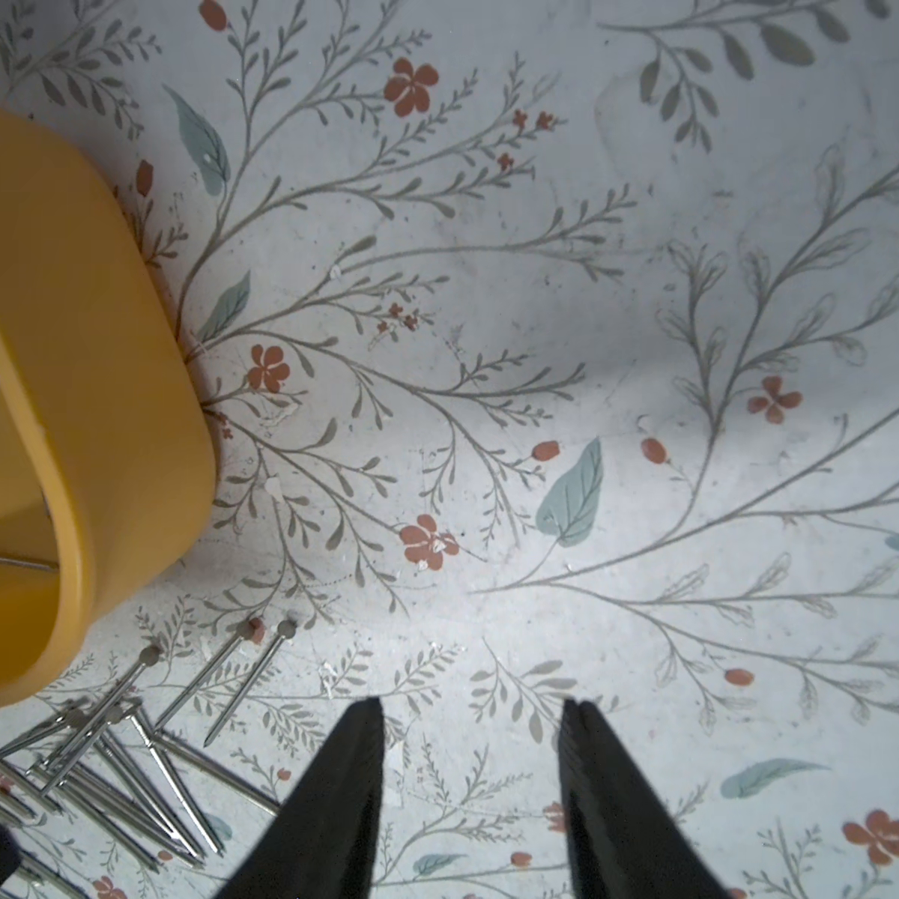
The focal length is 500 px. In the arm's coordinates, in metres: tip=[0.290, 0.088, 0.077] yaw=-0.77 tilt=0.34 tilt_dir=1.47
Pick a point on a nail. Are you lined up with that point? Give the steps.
Nail: at (285, 628)
Going straight down, the gripper lands at: (529, 562)
Offset right in the image ~ -0.090 m
Offset up in the image ~ -0.033 m
Image right, in the arm's axes = (cos(yaw), sin(yaw)) = (cos(-0.77), sin(-0.77)) = (0.718, -0.696)
Image up, in the arm's axes = (-sin(yaw), cos(yaw)) = (0.696, 0.718)
Move = offset right * image right + offset up * image up = -0.090 * (0.718, -0.696) + (-0.033) * (0.696, 0.718) = (-0.088, 0.039) m
New position = tip + move = (0.290, 0.088) + (-0.088, 0.039) = (0.202, 0.127) m
Distance to move = sqrt((-0.088)**2 + 0.039**2) = 0.096 m
Lined up (within 0.02 m)? 0.096 >= 0.02, so no
